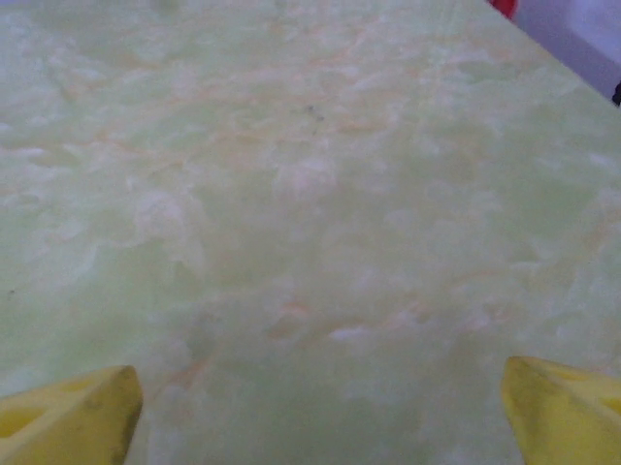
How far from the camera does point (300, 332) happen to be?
148mm

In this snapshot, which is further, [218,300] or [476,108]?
[476,108]

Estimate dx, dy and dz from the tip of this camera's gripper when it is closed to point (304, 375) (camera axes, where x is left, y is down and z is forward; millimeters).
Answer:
(5, 16, 46)

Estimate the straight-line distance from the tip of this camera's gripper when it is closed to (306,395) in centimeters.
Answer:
4.7

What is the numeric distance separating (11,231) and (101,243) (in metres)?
0.046

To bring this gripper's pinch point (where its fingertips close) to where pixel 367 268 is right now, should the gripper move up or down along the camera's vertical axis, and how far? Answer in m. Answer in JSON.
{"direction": "up", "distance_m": 0.021}

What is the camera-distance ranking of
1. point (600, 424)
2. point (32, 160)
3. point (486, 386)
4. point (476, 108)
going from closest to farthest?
point (600, 424) < point (486, 386) < point (32, 160) < point (476, 108)

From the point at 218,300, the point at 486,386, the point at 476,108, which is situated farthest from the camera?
the point at 476,108

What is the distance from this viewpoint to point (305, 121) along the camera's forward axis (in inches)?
9.00

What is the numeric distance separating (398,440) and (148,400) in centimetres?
8.8

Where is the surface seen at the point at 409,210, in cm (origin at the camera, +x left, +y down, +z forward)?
(-4.8, -1.1, 18.6)

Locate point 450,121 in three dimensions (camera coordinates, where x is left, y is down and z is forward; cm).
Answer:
(-8.4, -6.8, 22.9)

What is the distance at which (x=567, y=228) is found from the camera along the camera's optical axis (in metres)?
0.180

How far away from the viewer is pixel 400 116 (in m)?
0.232

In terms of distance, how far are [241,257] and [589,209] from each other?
6.80 inches

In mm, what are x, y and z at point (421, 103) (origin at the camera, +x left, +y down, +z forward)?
(-69, -83, 241)

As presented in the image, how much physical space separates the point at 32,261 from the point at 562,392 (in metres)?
0.200

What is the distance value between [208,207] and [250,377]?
3.42 inches

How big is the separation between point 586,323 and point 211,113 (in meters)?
0.222

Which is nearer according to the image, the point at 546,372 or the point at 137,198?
the point at 546,372

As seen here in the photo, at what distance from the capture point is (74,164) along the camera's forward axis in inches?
8.11

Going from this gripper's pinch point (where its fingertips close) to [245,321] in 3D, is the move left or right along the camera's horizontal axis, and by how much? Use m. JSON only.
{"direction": "left", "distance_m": 0.029}

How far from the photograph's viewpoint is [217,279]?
16.3 cm

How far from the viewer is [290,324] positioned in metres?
0.151

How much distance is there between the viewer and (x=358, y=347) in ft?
0.475

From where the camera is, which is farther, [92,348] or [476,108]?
[476,108]

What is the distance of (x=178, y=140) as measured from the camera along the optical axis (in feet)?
0.714
